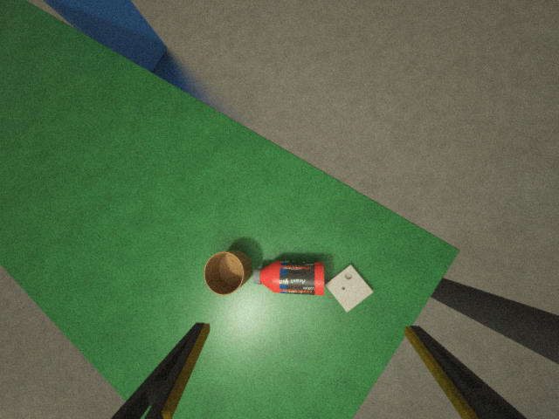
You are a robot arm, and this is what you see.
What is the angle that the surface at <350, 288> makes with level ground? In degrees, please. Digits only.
0
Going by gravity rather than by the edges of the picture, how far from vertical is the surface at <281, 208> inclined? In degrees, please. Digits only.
90
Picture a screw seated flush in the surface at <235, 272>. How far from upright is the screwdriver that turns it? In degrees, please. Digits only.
0
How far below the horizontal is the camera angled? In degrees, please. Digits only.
78
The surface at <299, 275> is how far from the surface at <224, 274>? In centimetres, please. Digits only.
17
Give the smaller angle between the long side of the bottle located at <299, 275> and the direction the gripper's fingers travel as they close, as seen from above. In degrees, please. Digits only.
0
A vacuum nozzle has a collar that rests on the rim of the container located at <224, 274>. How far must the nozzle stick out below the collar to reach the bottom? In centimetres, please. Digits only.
5
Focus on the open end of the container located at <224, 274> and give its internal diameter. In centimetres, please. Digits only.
7
